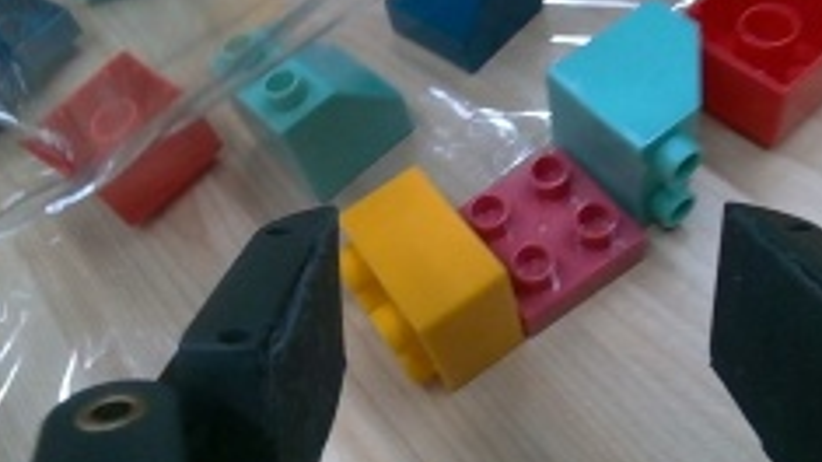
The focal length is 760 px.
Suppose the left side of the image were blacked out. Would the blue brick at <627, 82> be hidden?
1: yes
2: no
2
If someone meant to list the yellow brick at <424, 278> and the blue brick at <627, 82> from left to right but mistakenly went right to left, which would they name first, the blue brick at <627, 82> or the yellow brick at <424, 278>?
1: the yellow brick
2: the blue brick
2
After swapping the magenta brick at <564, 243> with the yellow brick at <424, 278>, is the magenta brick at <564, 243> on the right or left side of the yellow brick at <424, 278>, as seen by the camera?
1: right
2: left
2
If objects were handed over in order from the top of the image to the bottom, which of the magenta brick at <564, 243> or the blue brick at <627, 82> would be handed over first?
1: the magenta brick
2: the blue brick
2
